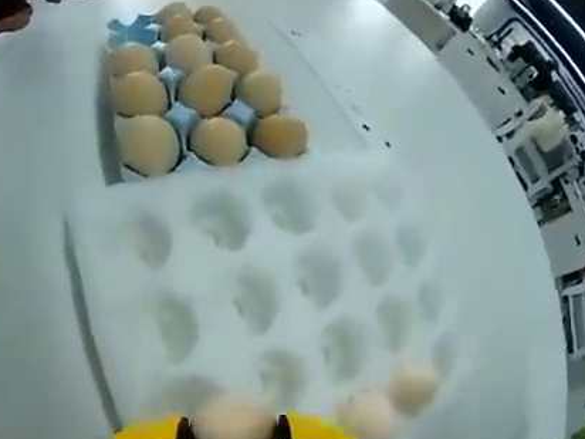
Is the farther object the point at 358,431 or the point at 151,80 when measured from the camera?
the point at 151,80

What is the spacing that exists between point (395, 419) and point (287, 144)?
21.1cm

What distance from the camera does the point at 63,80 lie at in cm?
21.6

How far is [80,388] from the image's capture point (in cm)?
12.7

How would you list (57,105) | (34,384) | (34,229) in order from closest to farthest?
(34,384), (34,229), (57,105)

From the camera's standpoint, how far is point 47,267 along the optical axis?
0.488 ft

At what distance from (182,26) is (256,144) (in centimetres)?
15.4

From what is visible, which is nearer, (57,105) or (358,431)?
(358,431)

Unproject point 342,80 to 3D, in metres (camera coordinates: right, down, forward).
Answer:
(0.078, -0.198, 0.390)

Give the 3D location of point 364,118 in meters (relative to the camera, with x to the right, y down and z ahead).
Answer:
(0.094, -0.130, 0.363)

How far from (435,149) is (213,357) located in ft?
1.400

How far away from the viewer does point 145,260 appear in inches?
6.04

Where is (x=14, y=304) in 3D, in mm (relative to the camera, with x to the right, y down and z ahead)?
(-180, 47, 127)

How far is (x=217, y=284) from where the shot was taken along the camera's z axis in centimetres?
16.7

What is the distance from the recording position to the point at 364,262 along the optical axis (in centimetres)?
22.2

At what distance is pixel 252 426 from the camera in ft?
0.284

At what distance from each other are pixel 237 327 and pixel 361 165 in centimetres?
17.8

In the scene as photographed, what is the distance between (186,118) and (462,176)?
1.383 feet

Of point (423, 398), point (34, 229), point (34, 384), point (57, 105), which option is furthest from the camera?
point (57, 105)

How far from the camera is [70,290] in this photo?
0.150m

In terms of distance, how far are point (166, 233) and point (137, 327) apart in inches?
2.28

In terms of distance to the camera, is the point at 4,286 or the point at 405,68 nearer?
the point at 4,286

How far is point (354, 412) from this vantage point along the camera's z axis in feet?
0.522
